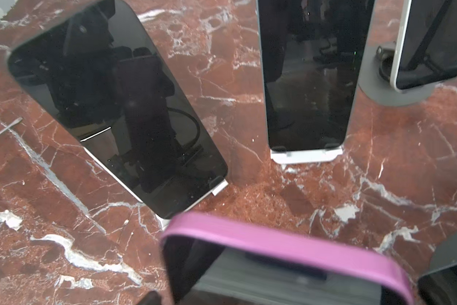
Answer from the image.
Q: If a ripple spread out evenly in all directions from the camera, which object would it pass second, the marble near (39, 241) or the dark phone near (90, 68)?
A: the marble
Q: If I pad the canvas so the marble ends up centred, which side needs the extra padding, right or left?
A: left
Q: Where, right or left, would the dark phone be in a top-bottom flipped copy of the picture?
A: left
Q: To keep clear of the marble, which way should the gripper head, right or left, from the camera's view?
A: right
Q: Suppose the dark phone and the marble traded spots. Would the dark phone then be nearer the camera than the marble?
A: no
